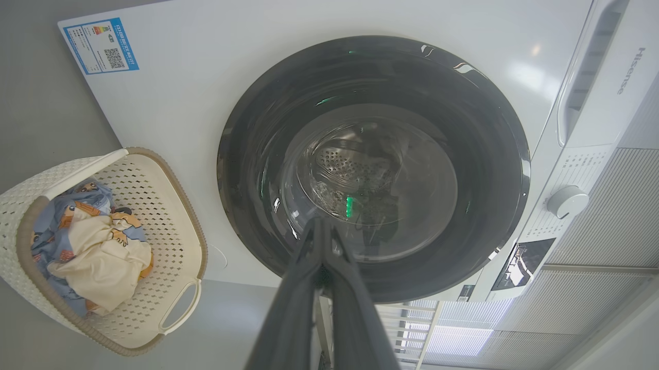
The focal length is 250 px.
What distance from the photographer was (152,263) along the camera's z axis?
1.591 feet

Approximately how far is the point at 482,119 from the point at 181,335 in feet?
2.562

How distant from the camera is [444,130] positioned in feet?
1.109

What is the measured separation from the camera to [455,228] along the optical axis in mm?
417

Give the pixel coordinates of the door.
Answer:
(247, 170)

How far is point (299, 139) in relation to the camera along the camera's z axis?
37.5 cm

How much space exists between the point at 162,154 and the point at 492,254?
57.1 centimetres

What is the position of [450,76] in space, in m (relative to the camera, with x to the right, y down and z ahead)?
(0.134, -0.113, 0.277)

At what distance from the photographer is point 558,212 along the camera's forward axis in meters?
0.384

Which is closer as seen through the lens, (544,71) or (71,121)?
(544,71)

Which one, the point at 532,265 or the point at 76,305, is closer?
the point at 76,305

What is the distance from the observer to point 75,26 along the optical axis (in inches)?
12.82

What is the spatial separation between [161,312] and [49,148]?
30.4 cm

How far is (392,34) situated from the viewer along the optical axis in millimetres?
287

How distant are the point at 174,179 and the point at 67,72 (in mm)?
221

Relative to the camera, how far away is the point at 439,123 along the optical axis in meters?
0.329

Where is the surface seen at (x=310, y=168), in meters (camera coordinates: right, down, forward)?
(-0.032, -0.019, 0.459)
